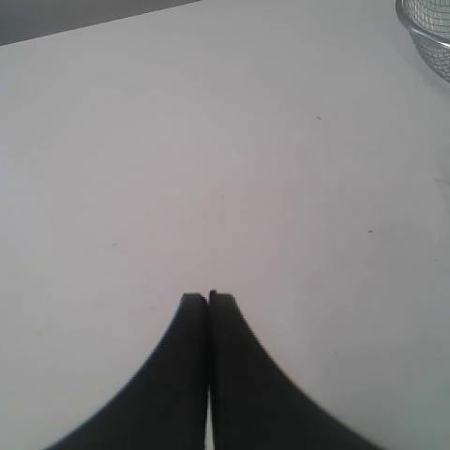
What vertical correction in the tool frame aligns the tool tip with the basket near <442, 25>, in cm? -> up by 7.5
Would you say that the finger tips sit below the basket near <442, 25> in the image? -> yes
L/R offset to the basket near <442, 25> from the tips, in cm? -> right by 21.9
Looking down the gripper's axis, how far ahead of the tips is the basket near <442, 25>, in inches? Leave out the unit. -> 14.0
